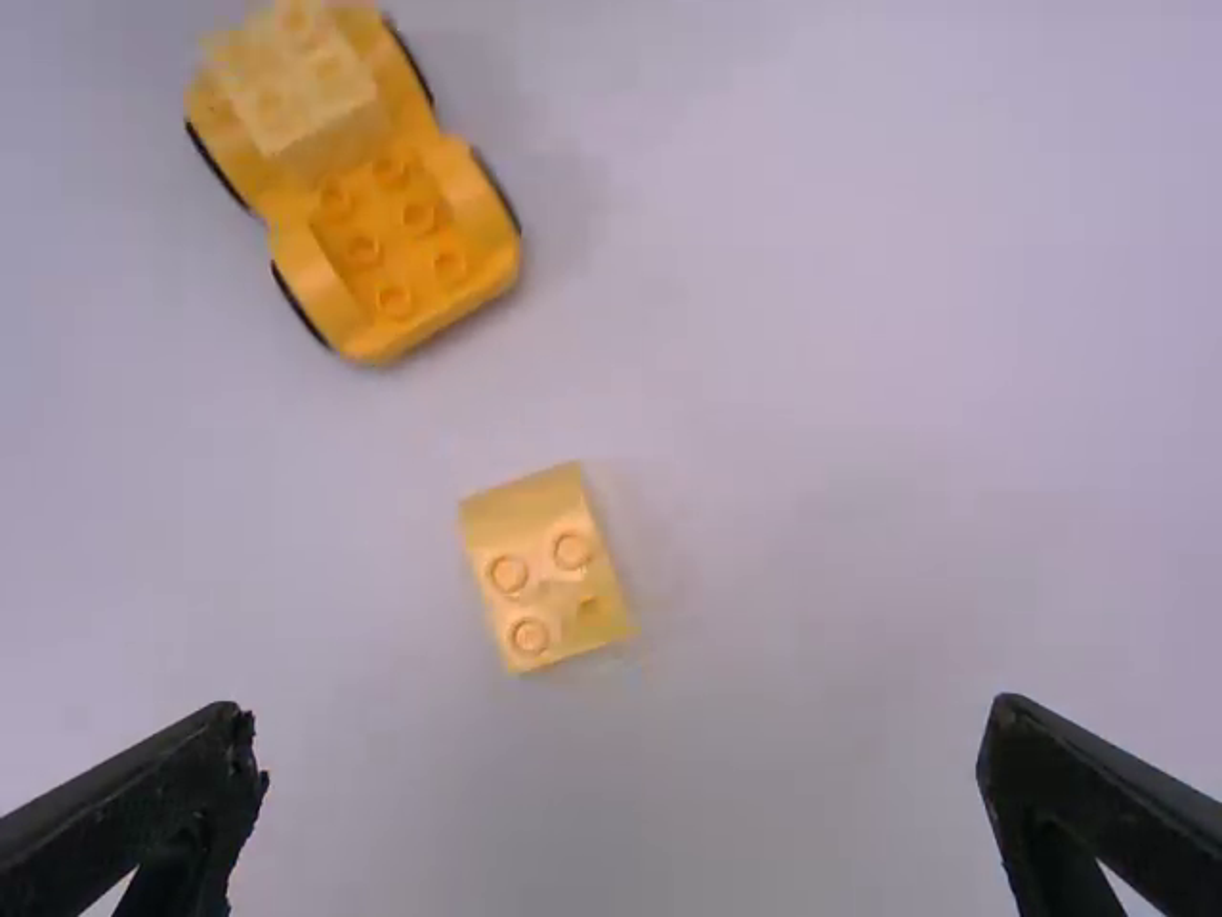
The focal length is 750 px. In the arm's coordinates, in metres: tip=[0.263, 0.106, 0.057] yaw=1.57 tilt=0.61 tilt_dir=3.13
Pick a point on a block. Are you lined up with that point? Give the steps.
Block: at (548, 568)
Where the gripper would land if lowered vertically: (616, 664)
Error right in the picture: about -0.015 m
Error up in the picture: about 0.023 m
Picture right, in the arm's axes = (cos(yaw), sin(yaw)) = (cos(1.57), sin(1.57)) = (0.001, 1.000)
Picture up, in the arm's axes = (-sin(yaw), cos(yaw)) = (-1.000, 0.001)
Move = error right * picture right + error up * picture up = -0.015 * (0.001, 1.000) + 0.023 * (-1.000, 0.001) = (-0.023, -0.015) m
New position = tip + move = (0.263, 0.106) + (-0.023, -0.015) = (0.240, 0.091) m
Distance to move = sqrt((-0.023)^2 + (-0.015)^2) = 0.027 m
Lined up (within 0.02 m)? 0.027 >= 0.02, so no
